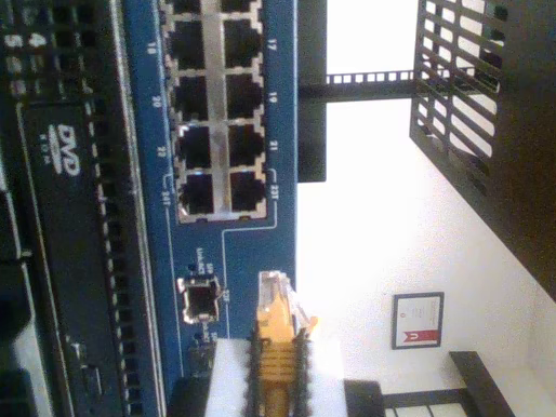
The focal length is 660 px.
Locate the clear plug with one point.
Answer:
(278, 304)

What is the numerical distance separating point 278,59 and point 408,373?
3.722 m

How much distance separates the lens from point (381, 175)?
2.995m

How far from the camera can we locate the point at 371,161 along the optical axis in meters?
2.955

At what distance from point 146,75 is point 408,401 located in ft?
12.485

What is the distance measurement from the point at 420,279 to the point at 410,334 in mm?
428

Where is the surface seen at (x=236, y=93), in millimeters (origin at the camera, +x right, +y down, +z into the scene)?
(-11, -31, 180)

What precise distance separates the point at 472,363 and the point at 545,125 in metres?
3.613

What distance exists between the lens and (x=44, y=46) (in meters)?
0.158

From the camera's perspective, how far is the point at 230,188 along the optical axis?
0.624 ft

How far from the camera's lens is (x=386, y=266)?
329.0 centimetres

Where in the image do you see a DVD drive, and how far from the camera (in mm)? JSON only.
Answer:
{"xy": [65, 149], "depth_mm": 169}

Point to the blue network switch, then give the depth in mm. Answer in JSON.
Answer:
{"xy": [254, 96], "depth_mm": 179}

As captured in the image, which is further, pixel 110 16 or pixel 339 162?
pixel 339 162

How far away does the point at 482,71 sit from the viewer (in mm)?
434

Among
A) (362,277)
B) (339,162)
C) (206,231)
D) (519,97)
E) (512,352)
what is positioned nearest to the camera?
(206,231)

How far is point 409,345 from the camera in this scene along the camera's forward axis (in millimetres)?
3639

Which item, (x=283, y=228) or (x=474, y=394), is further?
(x=474, y=394)

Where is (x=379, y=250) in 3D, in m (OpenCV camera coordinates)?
(0.496, 0.204, 3.226)

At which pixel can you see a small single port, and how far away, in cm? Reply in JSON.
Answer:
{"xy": [197, 301], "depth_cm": 20.3}

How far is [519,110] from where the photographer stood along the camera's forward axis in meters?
0.382

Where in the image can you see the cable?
[273,414]
